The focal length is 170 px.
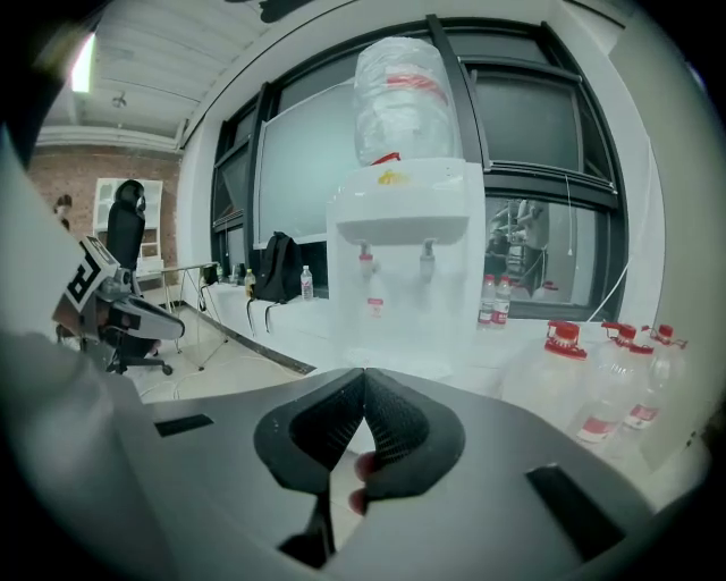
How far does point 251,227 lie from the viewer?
4.490 ft

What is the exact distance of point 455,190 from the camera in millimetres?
239

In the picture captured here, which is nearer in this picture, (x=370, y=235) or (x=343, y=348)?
(x=370, y=235)

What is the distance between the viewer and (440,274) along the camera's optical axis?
0.997 ft

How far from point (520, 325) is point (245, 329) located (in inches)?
65.01

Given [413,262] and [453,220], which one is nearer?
[453,220]

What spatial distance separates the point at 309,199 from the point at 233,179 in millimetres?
1294

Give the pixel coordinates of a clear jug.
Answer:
(401, 100)

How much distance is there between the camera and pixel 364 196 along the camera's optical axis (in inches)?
11.77

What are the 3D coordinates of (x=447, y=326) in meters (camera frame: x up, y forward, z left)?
(-0.081, 0.309, -0.162)

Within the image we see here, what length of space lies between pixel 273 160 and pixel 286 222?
0.616 m

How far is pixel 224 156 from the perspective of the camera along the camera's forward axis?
1.414 meters

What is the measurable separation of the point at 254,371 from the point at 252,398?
1180 mm

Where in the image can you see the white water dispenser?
(403, 262)

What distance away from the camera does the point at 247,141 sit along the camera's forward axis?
1.214 m

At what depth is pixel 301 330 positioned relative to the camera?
84.4cm

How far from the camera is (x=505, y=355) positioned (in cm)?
48.4

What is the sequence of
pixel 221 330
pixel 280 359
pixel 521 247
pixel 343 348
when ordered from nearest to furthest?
1. pixel 343 348
2. pixel 521 247
3. pixel 280 359
4. pixel 221 330

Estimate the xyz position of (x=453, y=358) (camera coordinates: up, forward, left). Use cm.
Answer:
(-14.4, 29.9, -17.5)
